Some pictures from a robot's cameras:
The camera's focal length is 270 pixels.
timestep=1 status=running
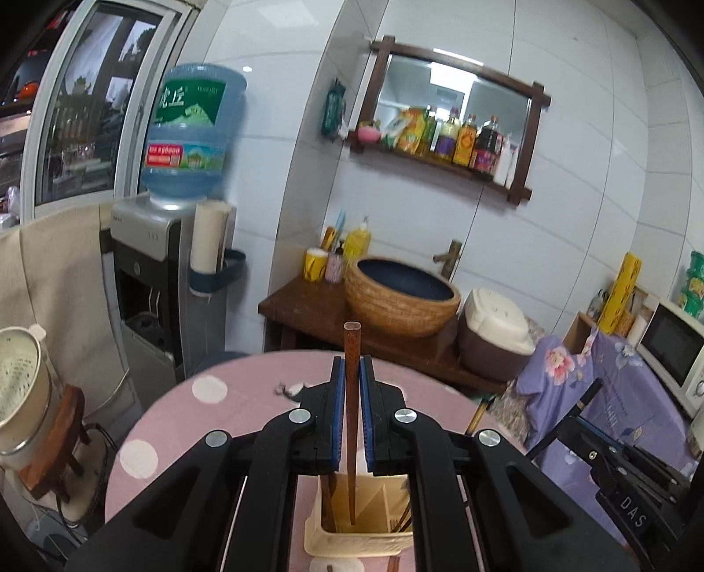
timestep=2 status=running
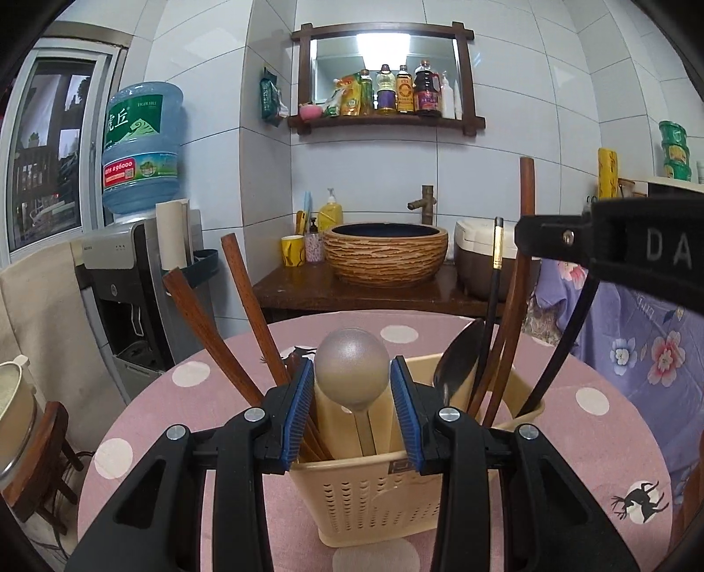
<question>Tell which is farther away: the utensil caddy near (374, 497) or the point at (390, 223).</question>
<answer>The point at (390, 223).</answer>
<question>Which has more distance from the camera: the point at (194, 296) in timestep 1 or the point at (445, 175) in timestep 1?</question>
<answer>The point at (445, 175) in timestep 1.</answer>
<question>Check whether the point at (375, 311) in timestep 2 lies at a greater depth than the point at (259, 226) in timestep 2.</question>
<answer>No.</answer>
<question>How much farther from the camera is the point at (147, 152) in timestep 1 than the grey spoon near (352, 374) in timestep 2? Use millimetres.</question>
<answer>373 millimetres.</answer>
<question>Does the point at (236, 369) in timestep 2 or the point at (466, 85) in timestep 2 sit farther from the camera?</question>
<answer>The point at (466, 85) in timestep 2.</answer>
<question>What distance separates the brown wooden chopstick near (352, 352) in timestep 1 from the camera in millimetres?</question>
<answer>114 millimetres.</answer>
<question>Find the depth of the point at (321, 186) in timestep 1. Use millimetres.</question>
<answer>944 millimetres.</answer>
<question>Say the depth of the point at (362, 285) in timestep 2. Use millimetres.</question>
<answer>737 millimetres.</answer>
